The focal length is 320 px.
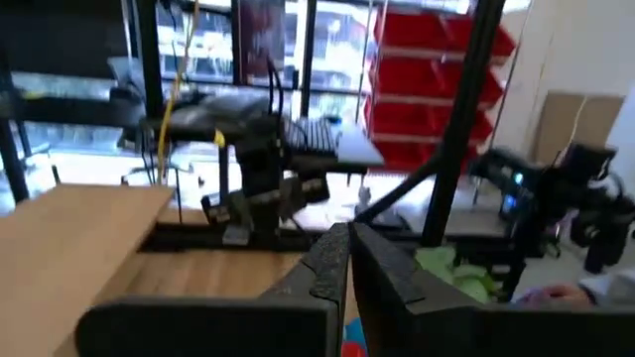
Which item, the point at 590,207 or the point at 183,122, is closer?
the point at 590,207

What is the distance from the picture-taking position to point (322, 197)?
0.482 meters

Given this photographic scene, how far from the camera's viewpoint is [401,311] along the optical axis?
5.7 centimetres

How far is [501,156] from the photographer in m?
0.953

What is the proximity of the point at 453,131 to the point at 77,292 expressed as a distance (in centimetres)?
63.1

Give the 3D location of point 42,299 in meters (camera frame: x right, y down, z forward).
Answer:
(-0.306, 0.131, 0.349)

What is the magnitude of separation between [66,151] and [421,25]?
10.061 ft

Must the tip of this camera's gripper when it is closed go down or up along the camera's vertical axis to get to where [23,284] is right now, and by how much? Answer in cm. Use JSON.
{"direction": "down", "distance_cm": 10.1}

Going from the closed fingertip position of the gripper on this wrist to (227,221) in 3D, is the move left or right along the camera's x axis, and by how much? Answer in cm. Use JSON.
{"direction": "left", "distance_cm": 14.7}

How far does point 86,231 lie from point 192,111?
2.694 ft

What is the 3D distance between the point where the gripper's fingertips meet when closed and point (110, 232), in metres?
0.501

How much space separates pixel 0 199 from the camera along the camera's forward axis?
2.136 metres

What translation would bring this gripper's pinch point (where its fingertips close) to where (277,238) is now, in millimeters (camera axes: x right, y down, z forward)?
(-99, 100, 555)

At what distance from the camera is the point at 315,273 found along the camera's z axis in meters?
0.069

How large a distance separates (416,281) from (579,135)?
3.073m

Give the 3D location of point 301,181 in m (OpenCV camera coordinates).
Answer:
(-0.028, 0.001, 0.466)

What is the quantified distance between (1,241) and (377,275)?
58.9cm

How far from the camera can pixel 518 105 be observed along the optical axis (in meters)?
2.395

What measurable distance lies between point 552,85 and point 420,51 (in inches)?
40.63

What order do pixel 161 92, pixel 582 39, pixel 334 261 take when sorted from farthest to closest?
pixel 582 39
pixel 161 92
pixel 334 261

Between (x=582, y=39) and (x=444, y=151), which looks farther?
(x=582, y=39)

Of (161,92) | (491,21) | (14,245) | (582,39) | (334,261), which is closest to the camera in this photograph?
(334,261)

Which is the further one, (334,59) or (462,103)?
(334,59)

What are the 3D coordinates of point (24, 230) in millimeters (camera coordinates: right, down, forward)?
(-436, 73, 468)

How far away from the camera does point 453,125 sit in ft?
2.013

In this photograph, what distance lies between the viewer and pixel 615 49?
223.1 cm

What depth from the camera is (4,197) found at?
215.2 cm
